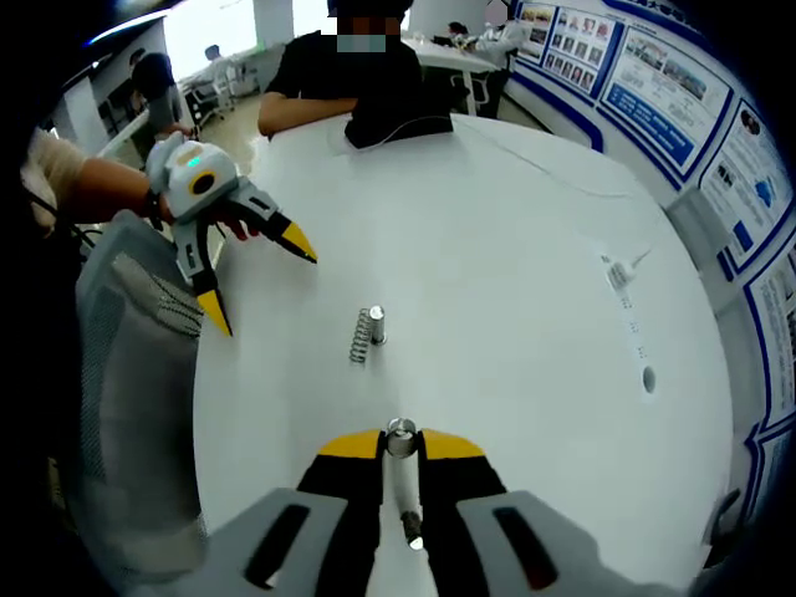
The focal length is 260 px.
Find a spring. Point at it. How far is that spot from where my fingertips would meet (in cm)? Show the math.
Where the fingertips would meet: pixel (409, 426), depth ≈ 12.5 cm
Spring: pixel (361, 342), depth ≈ 25.2 cm
Ahead = object depth - fingertip depth = 25.2 - 12.5 = 12.7 cm
Right of the fingertips ≈ -4.4 cm
Down from the fingertips ≈ -2.7 cm
Total distance = √(ahead² + right² + down²) = √(12.7² + (-4.4)² + (-2.7)²) = 13.7 cm
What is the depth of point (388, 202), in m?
0.35
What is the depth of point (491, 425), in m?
0.22
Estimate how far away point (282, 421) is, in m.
0.21
